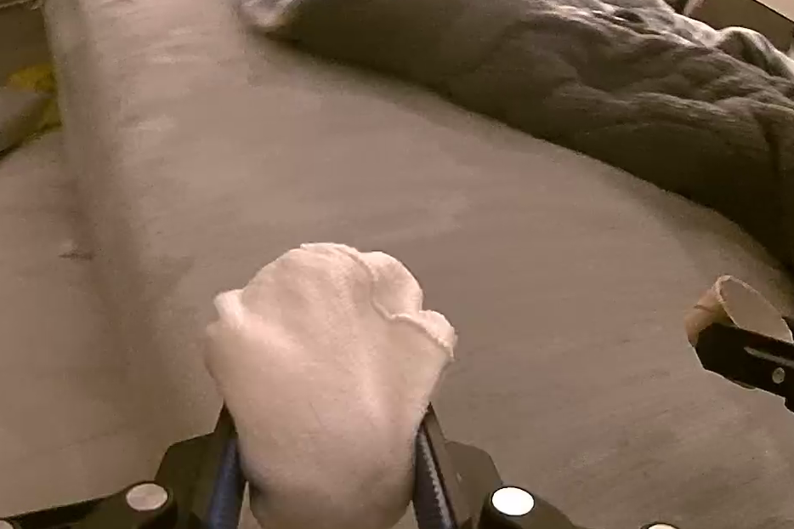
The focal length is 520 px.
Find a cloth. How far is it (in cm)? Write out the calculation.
Location: (328, 358)
Opposite edges: (206, 359), (419, 421)
Size in the image = √((419 - 206)² + (421 - 359)²) = 222 px
Real size ≈ 4.8 cm
Distance from the camera = focal length · real size / size in the image = 520 · 4.8 / 222 = 11.2 cm
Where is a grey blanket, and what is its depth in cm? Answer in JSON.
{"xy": [564, 51], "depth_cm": 43.1}
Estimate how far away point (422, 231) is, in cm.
31.5
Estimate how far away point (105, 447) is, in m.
0.632
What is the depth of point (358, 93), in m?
0.465
